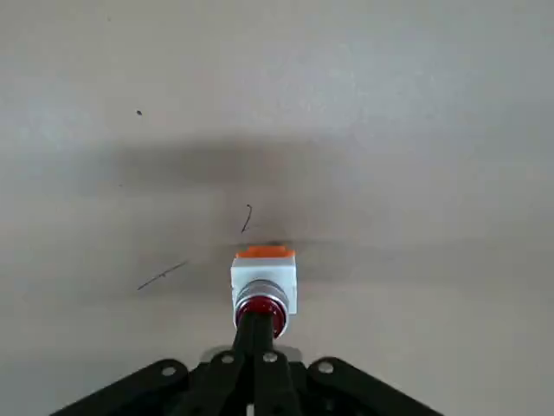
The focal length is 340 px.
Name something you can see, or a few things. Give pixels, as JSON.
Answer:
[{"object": "red button", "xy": [260, 309]}]

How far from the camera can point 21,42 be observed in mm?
209

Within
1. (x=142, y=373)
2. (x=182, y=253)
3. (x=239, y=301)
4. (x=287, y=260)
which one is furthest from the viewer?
(x=182, y=253)

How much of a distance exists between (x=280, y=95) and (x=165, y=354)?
0.682 ft

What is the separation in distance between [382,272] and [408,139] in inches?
3.64

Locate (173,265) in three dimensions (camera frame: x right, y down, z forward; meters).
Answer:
(-0.075, 0.040, 0.239)

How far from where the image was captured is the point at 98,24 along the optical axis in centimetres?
20.6

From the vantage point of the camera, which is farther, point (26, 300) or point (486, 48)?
point (26, 300)

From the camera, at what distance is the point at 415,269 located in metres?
0.235

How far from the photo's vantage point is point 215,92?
21.3cm

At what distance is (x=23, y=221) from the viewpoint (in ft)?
0.771

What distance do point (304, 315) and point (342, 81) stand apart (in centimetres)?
16.3

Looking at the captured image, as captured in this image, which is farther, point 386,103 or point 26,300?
point 26,300

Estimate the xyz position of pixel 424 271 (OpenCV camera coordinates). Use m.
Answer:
(0.103, 0.044, 0.235)

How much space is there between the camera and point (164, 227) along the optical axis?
0.766ft

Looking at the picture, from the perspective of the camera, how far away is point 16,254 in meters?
0.240

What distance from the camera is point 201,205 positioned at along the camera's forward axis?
22.9cm

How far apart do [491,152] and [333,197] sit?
0.347 feet
